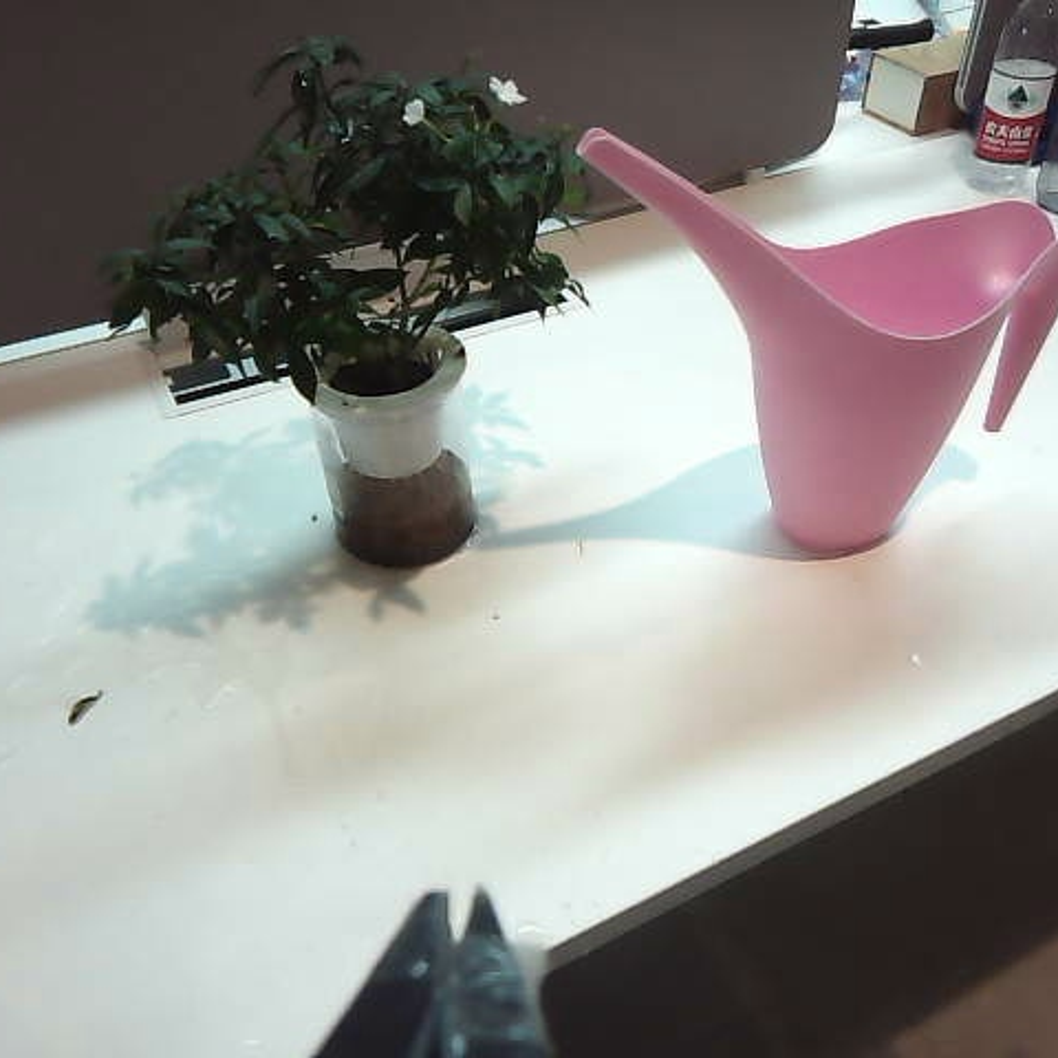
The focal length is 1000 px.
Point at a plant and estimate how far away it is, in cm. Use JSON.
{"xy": [415, 170], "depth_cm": 49.2}
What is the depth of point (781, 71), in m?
1.091
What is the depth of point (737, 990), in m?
1.142
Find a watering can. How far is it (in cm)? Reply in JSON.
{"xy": [871, 331], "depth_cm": 55.3}
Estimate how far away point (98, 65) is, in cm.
77.4
